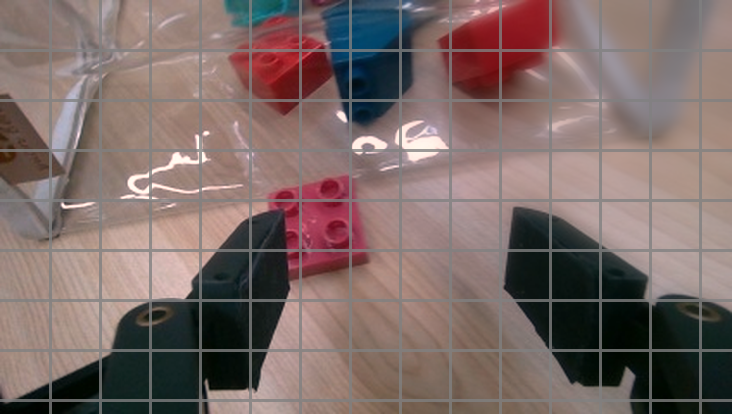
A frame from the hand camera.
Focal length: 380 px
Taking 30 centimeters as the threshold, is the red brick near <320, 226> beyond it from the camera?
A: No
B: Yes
A

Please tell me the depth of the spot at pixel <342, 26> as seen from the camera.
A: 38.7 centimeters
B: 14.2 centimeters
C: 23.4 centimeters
B

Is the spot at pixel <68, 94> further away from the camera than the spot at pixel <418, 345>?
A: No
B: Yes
B

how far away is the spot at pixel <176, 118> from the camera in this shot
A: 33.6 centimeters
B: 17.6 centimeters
B

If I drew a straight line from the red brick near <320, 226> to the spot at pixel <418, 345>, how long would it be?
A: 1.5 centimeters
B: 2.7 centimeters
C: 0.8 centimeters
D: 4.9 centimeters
D

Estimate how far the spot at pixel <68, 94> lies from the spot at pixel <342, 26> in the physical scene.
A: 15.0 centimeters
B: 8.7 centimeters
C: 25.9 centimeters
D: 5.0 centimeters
A

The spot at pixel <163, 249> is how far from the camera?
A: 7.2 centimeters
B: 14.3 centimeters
B

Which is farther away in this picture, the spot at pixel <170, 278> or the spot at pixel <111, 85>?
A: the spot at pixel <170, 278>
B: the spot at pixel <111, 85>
B

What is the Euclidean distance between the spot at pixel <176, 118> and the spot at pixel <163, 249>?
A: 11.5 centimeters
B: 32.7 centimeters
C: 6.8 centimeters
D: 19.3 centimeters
C

